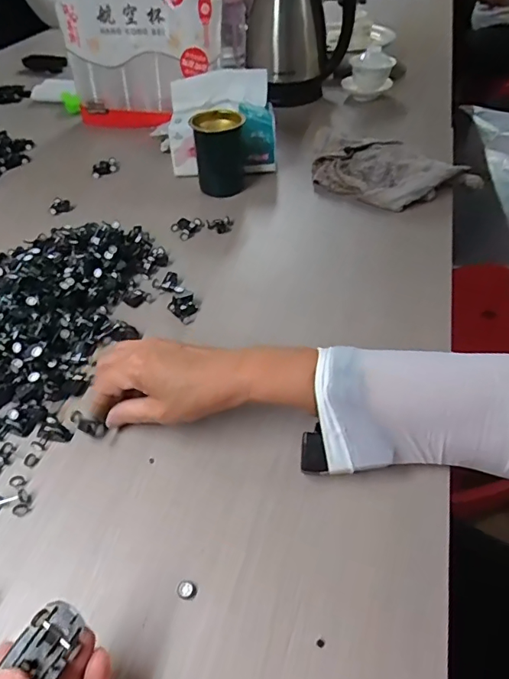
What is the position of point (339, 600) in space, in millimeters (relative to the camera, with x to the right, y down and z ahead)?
(62, 189, 351)

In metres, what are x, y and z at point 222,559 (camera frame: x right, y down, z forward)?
(-0.024, 0.164, 0.362)

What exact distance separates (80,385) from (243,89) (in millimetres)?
533

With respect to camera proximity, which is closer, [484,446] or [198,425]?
[484,446]

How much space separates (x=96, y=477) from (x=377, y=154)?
1.838ft

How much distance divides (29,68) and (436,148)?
986mm

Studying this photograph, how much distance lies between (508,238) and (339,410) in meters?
0.900

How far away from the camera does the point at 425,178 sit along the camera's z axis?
0.661 m

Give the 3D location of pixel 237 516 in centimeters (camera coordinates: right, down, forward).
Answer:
(-1.3, 13.8, 37.7)

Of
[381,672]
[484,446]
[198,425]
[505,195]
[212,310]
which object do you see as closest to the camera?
[381,672]

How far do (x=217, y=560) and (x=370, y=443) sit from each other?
0.471 feet

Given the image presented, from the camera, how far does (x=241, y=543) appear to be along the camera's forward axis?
1.208ft

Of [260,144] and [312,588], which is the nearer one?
[312,588]

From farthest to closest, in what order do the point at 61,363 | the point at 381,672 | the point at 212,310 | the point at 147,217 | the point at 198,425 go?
the point at 147,217, the point at 212,310, the point at 61,363, the point at 198,425, the point at 381,672

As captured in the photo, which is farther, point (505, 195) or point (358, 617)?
point (505, 195)

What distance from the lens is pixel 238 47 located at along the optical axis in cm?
110.5

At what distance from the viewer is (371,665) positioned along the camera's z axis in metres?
0.325

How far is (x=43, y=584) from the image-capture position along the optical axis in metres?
0.343

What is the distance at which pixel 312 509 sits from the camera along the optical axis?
14.97 inches

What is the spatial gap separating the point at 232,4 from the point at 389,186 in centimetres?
59.4

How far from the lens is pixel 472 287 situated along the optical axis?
0.913 metres

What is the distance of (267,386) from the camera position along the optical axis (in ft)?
1.231

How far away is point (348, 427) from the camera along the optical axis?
36.3cm
